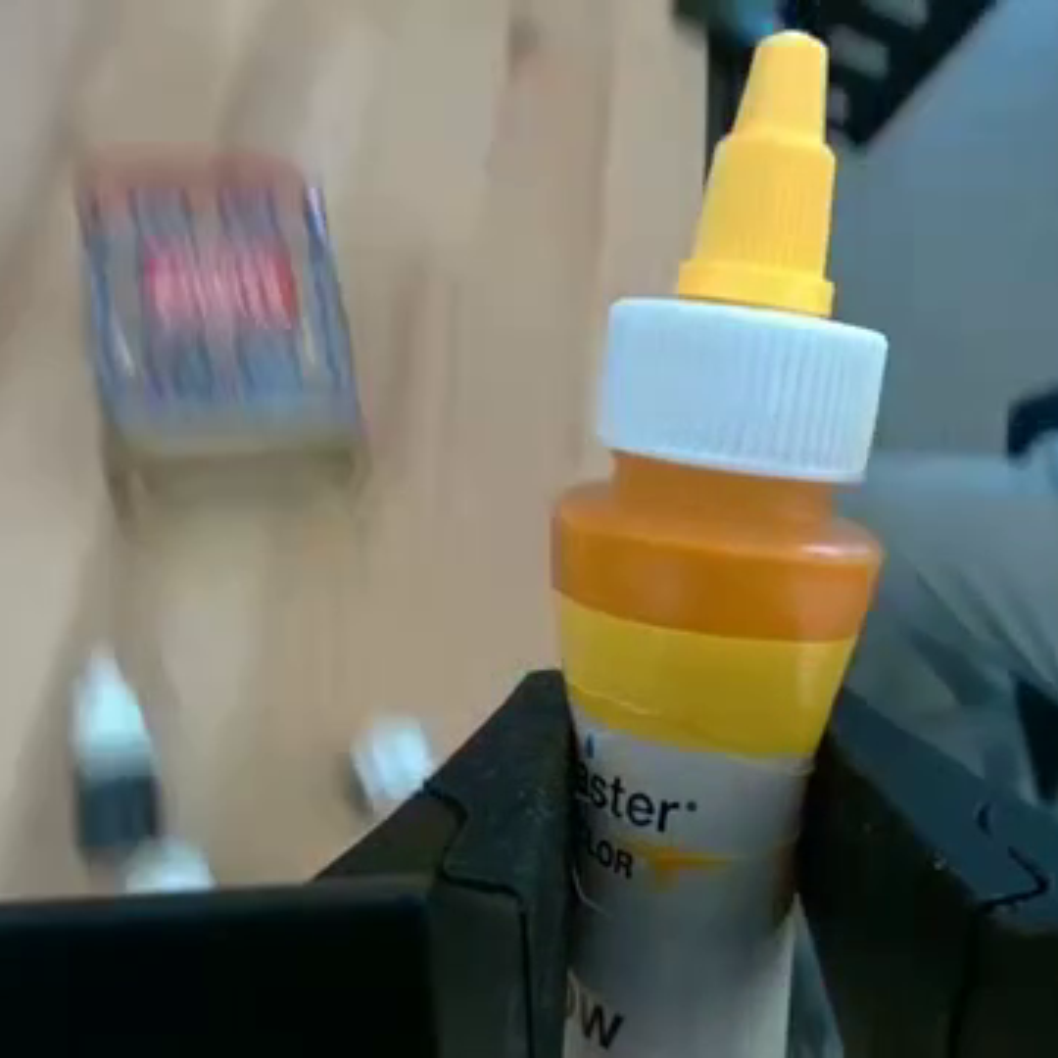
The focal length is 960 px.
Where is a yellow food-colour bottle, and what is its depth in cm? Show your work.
Location: (712, 568)
Opposite edges: (553, 542), (876, 547)
Apparent span = √((876 - 553)² + (547 - 542)²) = 323 px
Actual span ≈ 2.9 cm
Distance = focal length · actual span / apparent span = 960 · 2.9 / 323 = 8.6 cm
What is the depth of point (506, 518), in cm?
31.0
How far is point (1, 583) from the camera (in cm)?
24.7
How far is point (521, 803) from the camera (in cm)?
7.3
